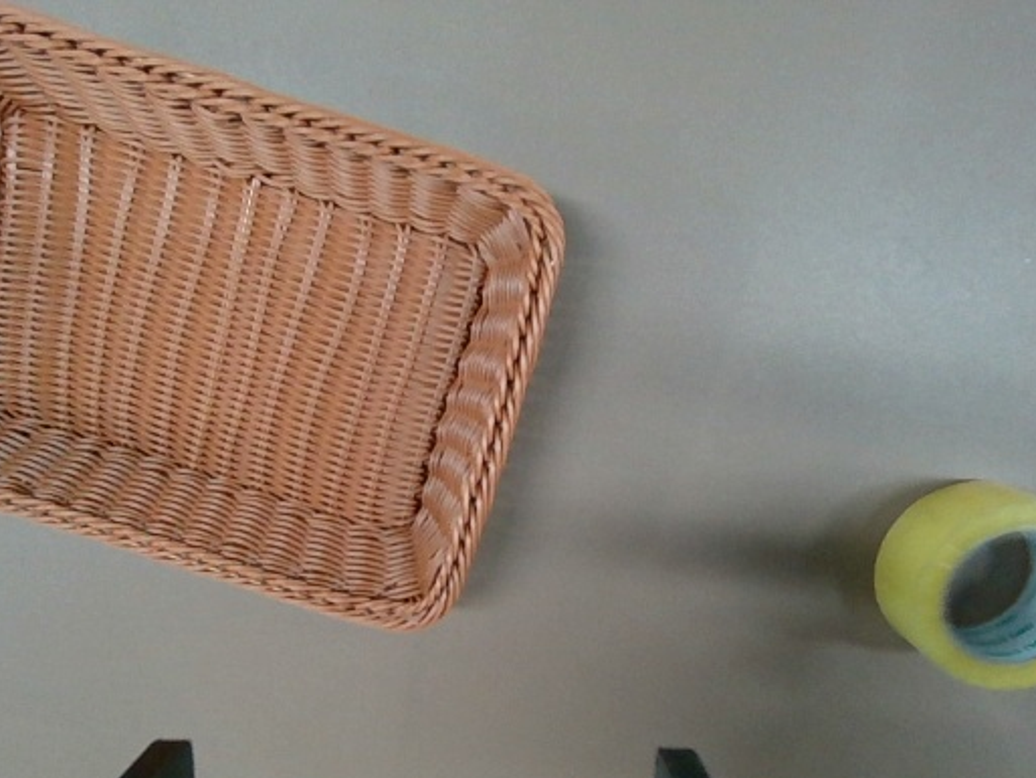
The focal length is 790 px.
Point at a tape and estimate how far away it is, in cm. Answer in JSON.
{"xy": [925, 576], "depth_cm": 43.5}
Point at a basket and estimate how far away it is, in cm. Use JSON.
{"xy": [509, 304], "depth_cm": 40.5}
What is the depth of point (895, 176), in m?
0.419
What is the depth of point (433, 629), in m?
0.498
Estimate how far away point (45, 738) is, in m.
0.531
